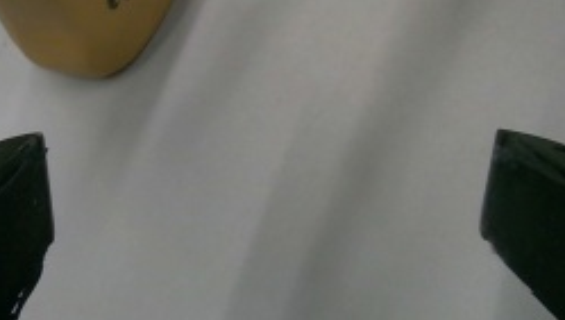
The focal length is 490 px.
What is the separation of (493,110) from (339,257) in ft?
0.216

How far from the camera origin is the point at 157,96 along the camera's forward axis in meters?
0.190

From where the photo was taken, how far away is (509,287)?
0.144 meters

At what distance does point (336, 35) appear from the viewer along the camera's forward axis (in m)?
0.182

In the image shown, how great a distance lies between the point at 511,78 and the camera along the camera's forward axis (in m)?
0.163

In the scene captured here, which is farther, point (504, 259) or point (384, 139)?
point (384, 139)

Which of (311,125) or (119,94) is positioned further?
(119,94)

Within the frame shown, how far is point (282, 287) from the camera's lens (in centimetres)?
15.6

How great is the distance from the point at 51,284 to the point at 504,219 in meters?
0.151

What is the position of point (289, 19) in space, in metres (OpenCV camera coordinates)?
(0.002, -0.055, 0.189)

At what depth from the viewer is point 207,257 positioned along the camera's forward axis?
0.164 meters

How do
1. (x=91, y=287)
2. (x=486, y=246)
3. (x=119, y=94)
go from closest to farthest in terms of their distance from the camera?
(x=486, y=246), (x=91, y=287), (x=119, y=94)

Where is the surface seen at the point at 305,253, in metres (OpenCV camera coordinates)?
(0.006, 0.029, 0.158)

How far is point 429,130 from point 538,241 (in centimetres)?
8.0

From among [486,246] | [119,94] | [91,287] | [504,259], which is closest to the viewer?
[504,259]

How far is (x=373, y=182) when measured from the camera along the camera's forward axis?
0.528ft

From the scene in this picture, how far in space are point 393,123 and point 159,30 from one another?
4.10 inches

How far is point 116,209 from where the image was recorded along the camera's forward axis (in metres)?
0.177

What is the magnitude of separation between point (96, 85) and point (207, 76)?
0.168 ft

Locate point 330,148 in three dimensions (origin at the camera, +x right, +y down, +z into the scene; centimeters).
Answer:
(1.5, -0.4, 16.7)

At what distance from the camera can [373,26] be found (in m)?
0.180

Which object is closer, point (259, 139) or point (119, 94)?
point (259, 139)

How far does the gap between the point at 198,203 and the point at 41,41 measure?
8.5cm
